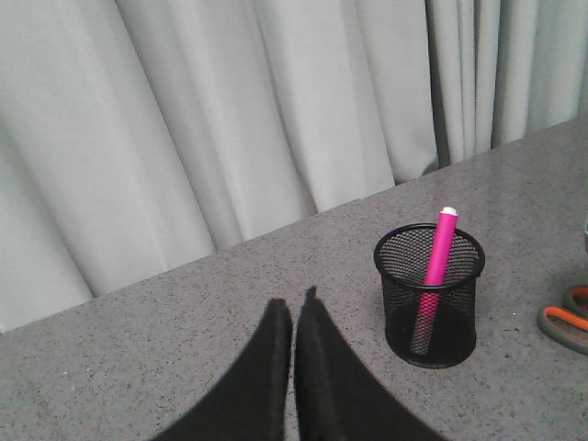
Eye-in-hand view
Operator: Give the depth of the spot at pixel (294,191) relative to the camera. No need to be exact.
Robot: 25 in.
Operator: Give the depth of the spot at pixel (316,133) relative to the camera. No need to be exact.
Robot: 23 in.
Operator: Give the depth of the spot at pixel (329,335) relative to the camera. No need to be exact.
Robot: 4 in.
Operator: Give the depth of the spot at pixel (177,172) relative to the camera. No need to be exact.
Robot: 21 in.
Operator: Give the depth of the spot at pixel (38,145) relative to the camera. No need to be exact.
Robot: 20 in.
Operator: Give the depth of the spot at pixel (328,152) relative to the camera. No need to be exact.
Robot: 24 in.
